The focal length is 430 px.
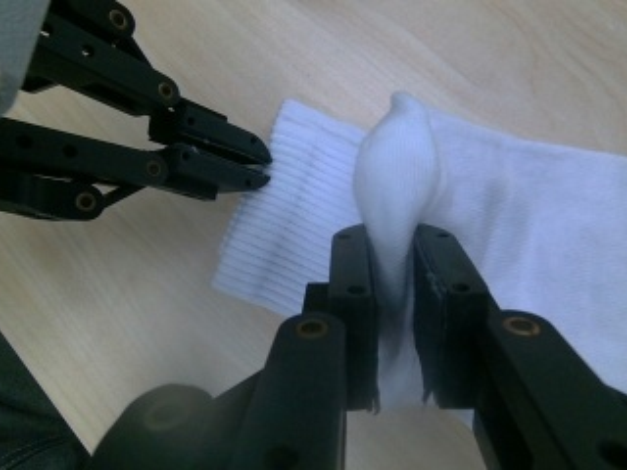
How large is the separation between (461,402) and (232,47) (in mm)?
179

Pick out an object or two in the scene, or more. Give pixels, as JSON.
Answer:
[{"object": "sock", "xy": [398, 163]}]

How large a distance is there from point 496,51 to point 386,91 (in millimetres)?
45

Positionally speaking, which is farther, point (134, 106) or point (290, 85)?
point (290, 85)

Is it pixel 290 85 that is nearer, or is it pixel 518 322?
pixel 518 322

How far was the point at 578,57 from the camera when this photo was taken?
152 millimetres

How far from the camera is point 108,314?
20.6cm

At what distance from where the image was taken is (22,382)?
1.065 ft

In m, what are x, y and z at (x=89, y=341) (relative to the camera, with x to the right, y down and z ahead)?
(-0.104, 0.050, 0.208)

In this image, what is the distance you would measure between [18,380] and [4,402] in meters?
0.021

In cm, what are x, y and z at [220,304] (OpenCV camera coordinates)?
(-4.0, 3.0, 18.9)

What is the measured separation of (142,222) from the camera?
204 mm

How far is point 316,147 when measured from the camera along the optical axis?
0.174 meters

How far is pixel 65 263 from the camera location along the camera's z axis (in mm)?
215

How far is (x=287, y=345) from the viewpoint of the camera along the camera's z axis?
2.63 inches

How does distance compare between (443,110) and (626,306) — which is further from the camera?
(443,110)

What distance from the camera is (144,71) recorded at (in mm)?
133

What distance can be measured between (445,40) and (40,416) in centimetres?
36.9
